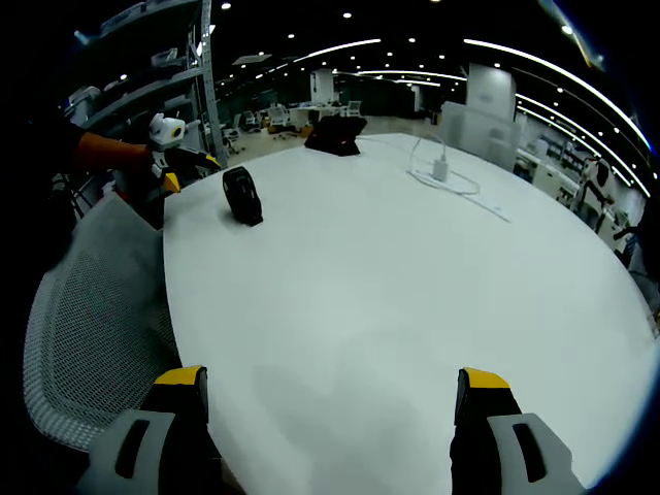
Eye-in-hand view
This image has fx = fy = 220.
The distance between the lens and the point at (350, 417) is 5.6 in.
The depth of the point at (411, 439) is 4.8 in.
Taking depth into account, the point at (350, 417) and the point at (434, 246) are 9.6 in apart.
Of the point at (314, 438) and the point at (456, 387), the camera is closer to the point at (314, 438).
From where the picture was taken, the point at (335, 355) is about 7.3 in away.
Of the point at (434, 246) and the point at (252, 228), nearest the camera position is the point at (434, 246).
